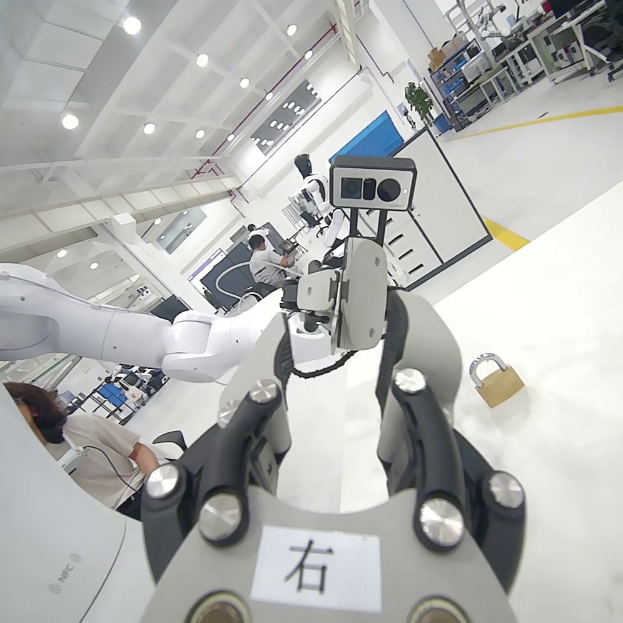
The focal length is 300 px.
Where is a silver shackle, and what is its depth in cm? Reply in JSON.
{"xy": [481, 358], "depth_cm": 33.5}
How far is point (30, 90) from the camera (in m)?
2.535
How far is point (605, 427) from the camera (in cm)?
23.2
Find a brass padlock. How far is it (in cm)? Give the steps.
Pixel: (503, 384)
Edge pixels: (476, 389), (509, 366)
Apparent span = √((509 - 476)² + (389 - 366)²) = 40 px
True span ≈ 4.1 cm
Distance from the camera = focal length · true span / apparent span = 300 · 4.1 / 40 = 30.8 cm
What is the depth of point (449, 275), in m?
2.104
